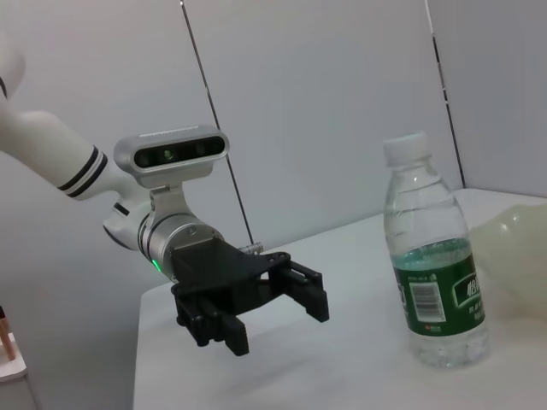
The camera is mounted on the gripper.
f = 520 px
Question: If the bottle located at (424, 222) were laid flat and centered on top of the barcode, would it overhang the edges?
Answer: Yes.

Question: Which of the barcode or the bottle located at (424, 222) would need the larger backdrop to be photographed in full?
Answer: The bottle.

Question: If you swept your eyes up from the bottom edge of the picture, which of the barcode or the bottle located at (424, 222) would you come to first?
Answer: The barcode.

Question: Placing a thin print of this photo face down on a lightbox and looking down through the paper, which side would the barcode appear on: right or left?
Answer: Left.

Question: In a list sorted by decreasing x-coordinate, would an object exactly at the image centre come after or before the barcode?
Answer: After.

